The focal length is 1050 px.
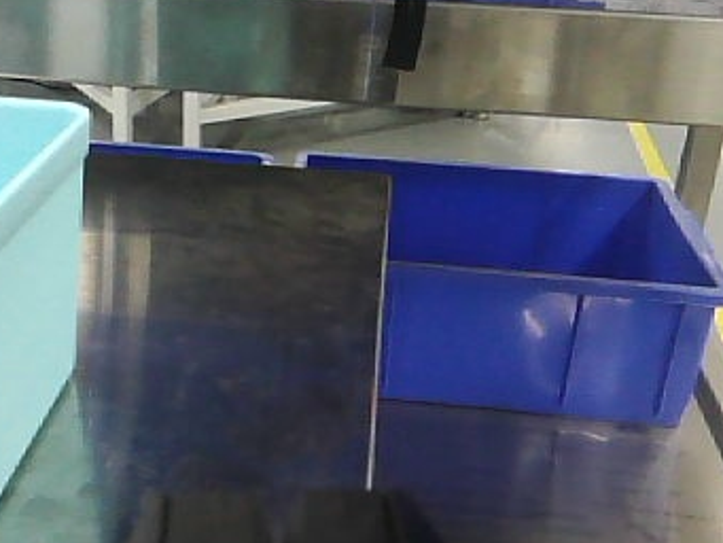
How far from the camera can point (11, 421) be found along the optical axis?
330 mm

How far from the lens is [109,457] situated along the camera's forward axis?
1.171 ft

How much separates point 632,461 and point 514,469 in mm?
132

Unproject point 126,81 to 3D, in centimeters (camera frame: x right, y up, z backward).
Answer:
(-13.7, 11.1, -60.1)

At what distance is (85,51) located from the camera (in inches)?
23.49

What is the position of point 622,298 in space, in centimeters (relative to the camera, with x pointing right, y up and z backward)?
(27.3, -2.8, -113.4)

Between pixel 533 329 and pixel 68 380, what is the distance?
2.802 feet

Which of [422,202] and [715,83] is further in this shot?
[422,202]

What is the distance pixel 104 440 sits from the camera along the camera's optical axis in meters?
0.365

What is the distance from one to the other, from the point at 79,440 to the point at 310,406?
0.286 feet

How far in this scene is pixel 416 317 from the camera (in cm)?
118.9

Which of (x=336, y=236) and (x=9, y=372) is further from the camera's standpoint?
(x=336, y=236)

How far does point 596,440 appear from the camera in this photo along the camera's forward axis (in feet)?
3.937

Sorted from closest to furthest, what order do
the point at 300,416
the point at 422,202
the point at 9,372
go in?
the point at 9,372 < the point at 300,416 < the point at 422,202

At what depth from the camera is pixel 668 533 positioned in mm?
1049

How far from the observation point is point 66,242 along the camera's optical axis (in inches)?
14.35

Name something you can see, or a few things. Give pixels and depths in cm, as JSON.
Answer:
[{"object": "steel table", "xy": [232, 334], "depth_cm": 44.3}]

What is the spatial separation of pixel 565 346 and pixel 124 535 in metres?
0.933
